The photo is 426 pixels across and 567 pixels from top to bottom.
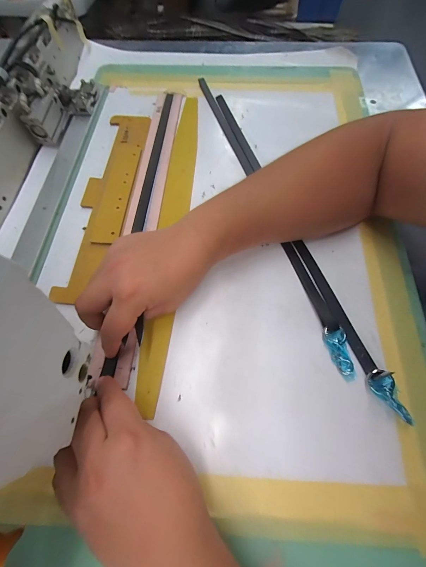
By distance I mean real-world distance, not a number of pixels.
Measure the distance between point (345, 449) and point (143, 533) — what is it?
0.182 meters

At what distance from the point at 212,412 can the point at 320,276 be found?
0.194 metres

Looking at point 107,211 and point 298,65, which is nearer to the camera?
point 107,211

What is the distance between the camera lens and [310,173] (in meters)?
0.251

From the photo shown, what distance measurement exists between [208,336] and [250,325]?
0.049m

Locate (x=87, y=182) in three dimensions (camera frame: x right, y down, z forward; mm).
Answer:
(-180, -145, 361)

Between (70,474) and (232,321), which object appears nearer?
(70,474)

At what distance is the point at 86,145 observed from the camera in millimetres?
390

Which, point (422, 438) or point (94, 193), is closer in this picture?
point (422, 438)

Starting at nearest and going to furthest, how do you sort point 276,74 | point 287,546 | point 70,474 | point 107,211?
point 70,474 < point 287,546 < point 107,211 < point 276,74

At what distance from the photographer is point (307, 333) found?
277mm

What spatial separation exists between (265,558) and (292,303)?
22.1cm

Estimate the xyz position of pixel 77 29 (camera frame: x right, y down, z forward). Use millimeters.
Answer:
(-244, -455, 451)

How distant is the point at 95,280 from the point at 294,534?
0.271 m

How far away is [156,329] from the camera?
277mm

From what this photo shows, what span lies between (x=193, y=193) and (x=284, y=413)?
11.69 inches

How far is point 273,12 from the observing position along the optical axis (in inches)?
49.80

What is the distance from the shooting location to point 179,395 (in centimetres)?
25.2

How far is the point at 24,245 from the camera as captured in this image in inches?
12.27

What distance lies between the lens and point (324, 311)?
0.914 ft

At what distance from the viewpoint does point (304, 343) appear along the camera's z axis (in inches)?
10.78

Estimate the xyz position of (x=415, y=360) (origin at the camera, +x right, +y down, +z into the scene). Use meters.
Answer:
(0.210, 0.080, 0.260)

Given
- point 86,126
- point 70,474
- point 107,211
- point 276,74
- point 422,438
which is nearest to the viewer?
point 70,474
